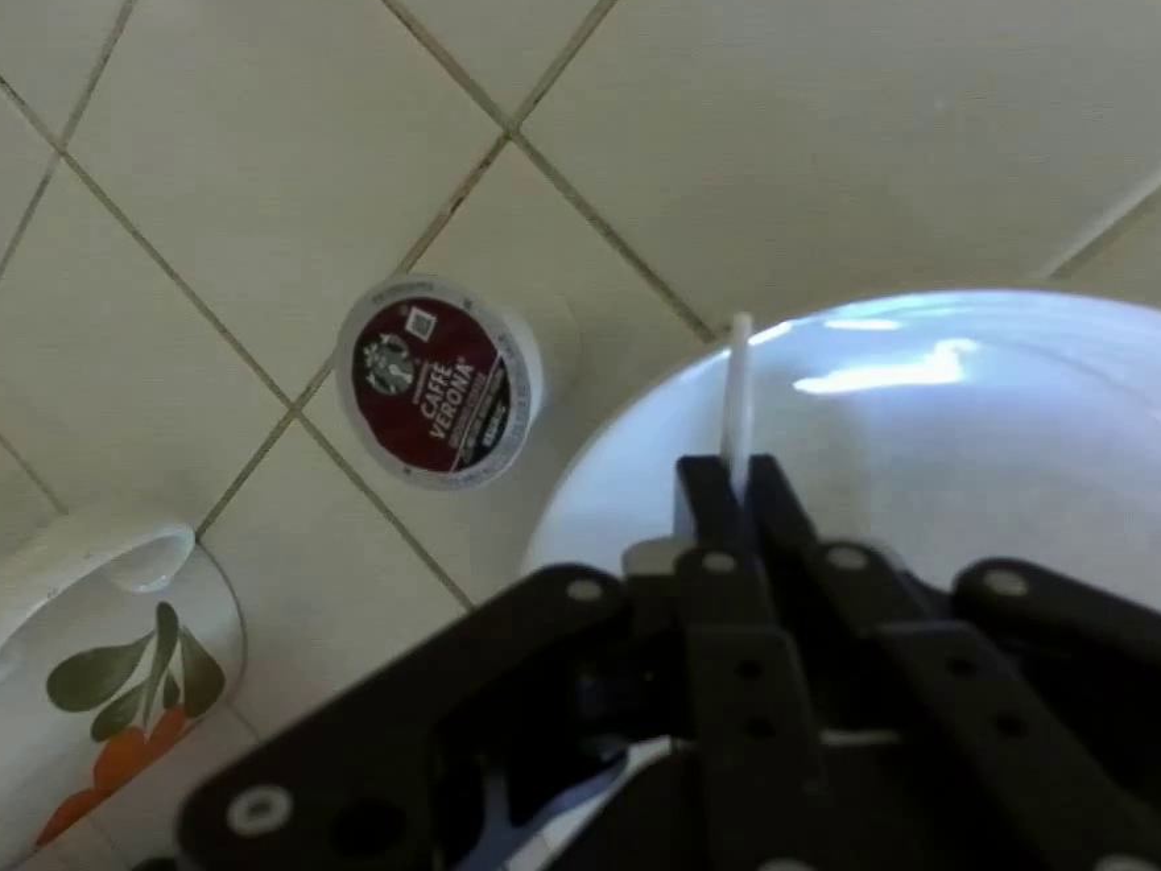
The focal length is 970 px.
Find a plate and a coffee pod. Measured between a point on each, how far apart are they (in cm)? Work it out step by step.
Plate: at (1078, 433), depth ≈ 20.1 cm
Coffee pod: at (457, 354), depth ≈ 21.3 cm
Gap in the image plane ≈ 13.1 cm
Depth gap = 21.3 - 20.1 = 1.2 cm
Total distance = √(gap in the image plane² + depth gap²) = √(13.1² + 1.2²) = 13.2 cm
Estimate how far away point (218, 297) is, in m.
0.299
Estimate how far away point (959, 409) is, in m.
0.209
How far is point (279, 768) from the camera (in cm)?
9.0
